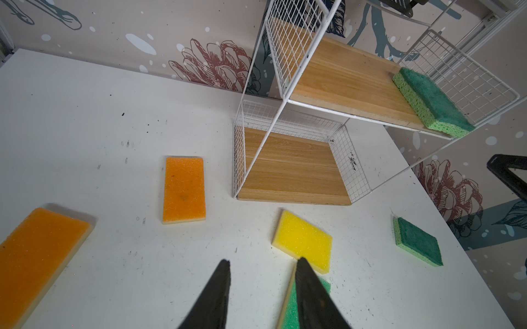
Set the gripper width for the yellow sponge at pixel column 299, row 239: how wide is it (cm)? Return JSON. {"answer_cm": 7.3}
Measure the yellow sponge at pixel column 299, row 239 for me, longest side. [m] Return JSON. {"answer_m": 0.117}
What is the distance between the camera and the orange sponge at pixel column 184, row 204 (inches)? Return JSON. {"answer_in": 12.6}
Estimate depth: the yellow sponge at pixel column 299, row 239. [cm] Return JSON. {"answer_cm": 35.9}
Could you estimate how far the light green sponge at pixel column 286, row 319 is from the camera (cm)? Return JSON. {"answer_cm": 28.0}
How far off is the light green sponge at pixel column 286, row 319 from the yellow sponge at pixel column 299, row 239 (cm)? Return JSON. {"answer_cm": 11.9}
